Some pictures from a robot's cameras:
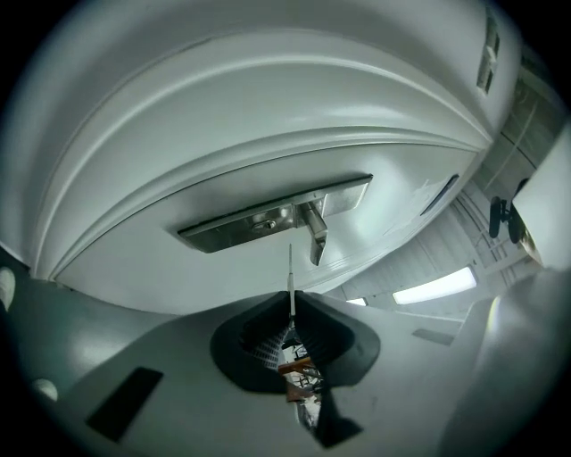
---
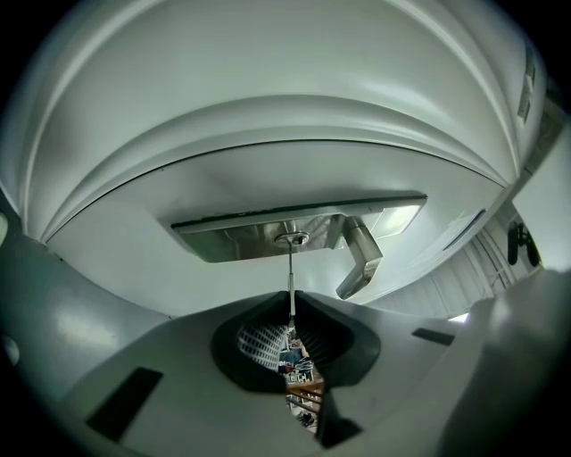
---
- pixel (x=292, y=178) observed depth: 106 millimetres
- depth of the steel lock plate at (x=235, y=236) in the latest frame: 133 millimetres
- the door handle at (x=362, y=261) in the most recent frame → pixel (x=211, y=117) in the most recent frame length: 171 millimetres
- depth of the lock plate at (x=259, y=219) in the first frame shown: 194 millimetres
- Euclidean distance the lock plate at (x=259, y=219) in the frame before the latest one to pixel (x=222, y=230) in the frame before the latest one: 58 millimetres
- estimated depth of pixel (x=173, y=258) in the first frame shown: 221 millimetres
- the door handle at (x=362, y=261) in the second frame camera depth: 123 millimetres
